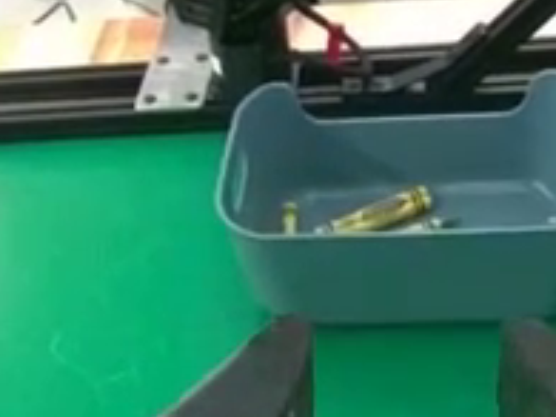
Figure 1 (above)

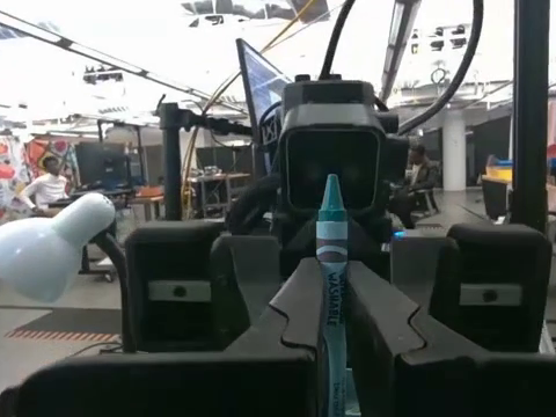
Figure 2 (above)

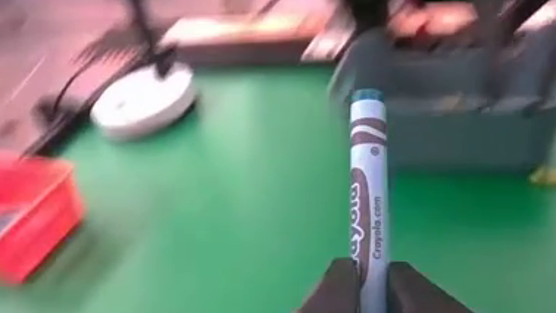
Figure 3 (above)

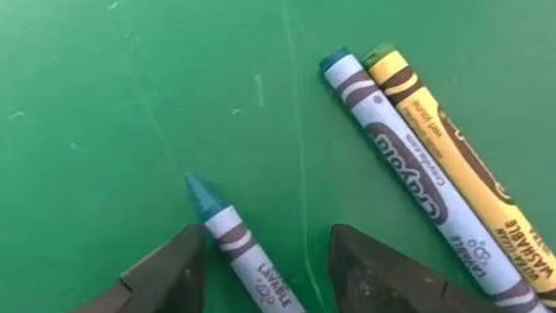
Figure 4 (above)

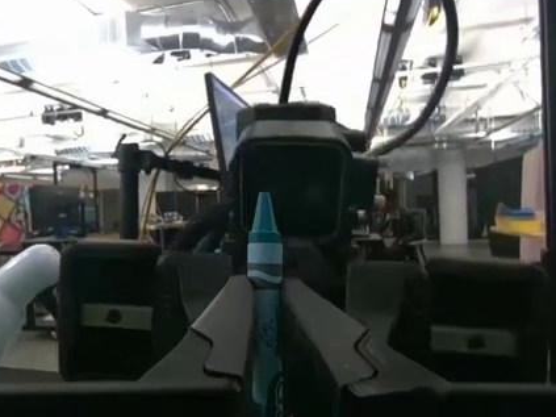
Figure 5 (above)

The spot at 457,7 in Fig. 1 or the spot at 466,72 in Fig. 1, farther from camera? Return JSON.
{"value": "spot at 457,7 in Fig. 1"}
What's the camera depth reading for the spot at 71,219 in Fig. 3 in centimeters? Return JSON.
{"value_cm": 48.9}
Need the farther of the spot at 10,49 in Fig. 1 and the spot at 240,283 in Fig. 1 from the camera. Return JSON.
{"value": "spot at 10,49 in Fig. 1"}
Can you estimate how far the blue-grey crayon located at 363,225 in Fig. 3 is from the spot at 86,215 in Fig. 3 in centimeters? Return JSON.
{"value_cm": 46.4}
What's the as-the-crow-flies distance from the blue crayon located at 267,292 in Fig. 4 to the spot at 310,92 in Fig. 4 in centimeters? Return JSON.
{"value_cm": 5.0}
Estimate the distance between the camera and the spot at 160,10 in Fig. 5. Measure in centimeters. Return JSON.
{"value_cm": 343.9}
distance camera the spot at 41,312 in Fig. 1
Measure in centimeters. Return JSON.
{"value_cm": 54.7}
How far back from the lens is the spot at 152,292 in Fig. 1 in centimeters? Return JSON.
{"value_cm": 54.8}
